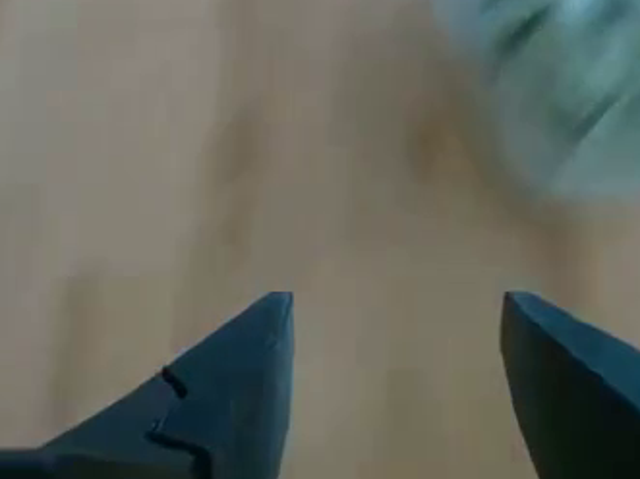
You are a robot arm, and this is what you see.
dist the surface at (403, 201) to the surface at (474, 271): 3.4 centimeters
farther target (the surface at (567, 138), the surface at (107, 51)): the surface at (107, 51)
the surface at (474, 271) depth estimate: 20.8 centimeters
the surface at (360, 207) range from camera: 21.9 centimeters
the surface at (403, 201) camera range: 21.8 centimeters
viewer distance to the surface at (443, 60): 23.4 centimeters
the surface at (99, 373) observed depth: 20.9 centimeters
